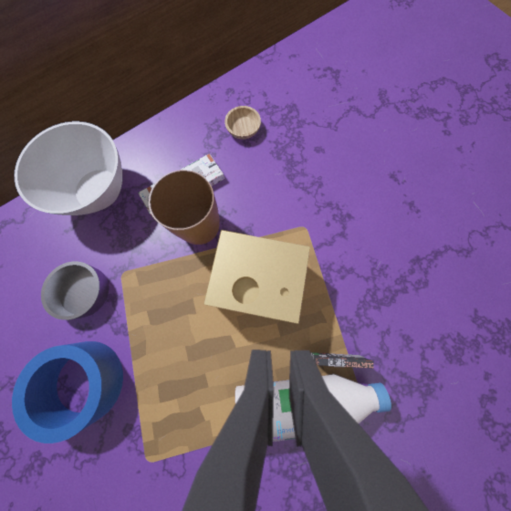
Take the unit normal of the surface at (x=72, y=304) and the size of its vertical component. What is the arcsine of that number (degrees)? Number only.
90
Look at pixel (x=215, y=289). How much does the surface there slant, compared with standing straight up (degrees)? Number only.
90
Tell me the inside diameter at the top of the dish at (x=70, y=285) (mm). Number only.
70
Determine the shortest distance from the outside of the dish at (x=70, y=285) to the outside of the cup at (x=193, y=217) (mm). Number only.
120
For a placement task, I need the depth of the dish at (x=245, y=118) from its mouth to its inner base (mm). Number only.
13
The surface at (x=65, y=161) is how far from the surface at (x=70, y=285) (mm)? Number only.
192
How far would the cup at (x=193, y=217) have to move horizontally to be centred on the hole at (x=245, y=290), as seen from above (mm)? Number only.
133
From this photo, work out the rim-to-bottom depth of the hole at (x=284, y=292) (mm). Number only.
6
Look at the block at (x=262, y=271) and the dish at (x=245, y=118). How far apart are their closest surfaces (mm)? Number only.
183
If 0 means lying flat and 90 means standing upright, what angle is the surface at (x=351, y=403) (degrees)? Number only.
28
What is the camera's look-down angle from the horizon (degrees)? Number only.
77
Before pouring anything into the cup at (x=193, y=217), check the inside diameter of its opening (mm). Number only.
76
